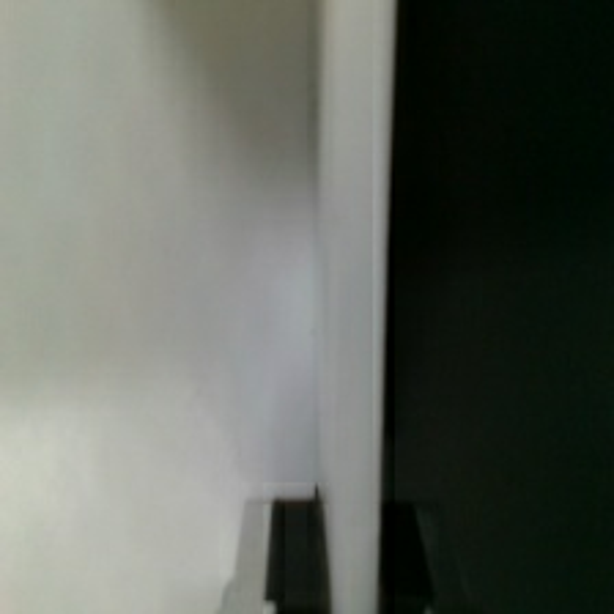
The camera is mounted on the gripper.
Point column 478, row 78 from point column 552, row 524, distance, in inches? 2.6
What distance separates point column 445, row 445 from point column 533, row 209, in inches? 1.3
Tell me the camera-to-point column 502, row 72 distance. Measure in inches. 3.3
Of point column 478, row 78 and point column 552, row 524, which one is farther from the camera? point column 552, row 524
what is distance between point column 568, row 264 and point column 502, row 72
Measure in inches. 1.1
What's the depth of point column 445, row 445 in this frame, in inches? 3.9
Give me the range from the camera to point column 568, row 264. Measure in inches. 3.6
